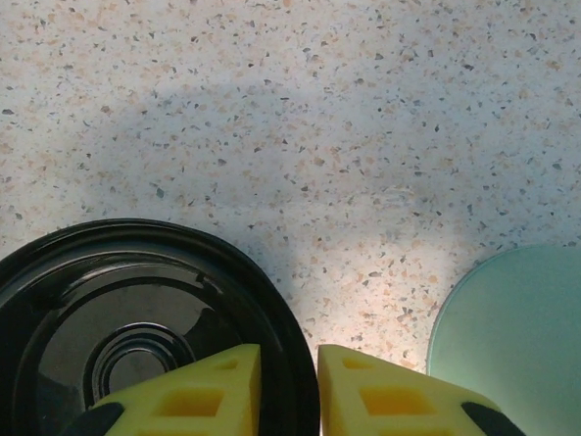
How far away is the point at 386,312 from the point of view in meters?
0.16

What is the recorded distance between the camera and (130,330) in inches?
4.06

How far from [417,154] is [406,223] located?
0.03m

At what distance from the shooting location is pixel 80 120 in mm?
157

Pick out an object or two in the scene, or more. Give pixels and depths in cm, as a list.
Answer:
- lid [117,314]: 10.2 cm

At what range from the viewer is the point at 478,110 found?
0.559 feet

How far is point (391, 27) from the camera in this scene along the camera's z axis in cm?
17.1

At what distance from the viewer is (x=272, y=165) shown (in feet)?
0.53

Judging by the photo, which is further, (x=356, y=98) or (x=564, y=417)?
(x=356, y=98)

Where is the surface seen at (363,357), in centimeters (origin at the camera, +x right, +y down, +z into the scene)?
(1.6, 2.9, 8.1)

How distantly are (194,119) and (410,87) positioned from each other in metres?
0.10

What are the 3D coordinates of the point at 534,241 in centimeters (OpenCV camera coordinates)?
(10.6, 1.0, 16.7)

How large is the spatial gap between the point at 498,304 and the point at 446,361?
0.098ft

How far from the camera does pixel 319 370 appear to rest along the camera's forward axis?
8.8cm

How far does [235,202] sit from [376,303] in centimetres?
7.2

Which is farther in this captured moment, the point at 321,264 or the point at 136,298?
the point at 321,264

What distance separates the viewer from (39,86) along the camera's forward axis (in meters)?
0.16
